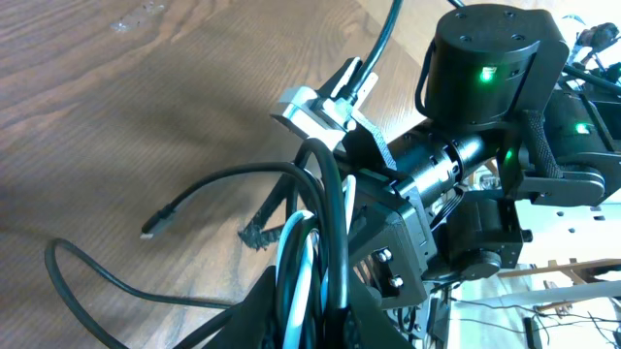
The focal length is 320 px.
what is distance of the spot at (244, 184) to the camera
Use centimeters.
35.7
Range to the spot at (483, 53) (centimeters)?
16.5
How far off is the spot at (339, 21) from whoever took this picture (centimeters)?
65.8
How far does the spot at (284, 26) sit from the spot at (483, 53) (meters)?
0.438
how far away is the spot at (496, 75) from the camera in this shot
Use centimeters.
17.2
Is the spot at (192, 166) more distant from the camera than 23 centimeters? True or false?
True
